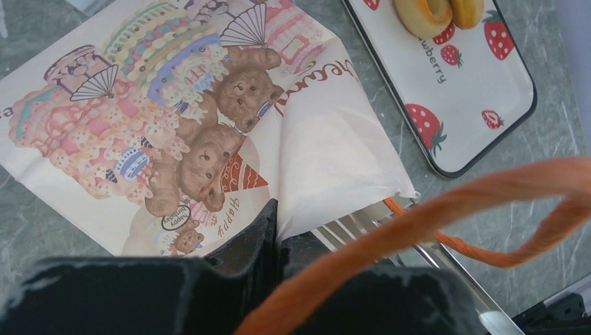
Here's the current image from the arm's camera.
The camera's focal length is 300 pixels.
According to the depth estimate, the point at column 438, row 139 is 433 mm from the camera.
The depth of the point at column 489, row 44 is 483 mm.
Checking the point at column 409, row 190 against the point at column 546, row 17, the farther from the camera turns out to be the point at column 546, row 17.
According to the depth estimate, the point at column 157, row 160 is 273 mm from the camera.
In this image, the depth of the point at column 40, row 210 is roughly 272 mm.
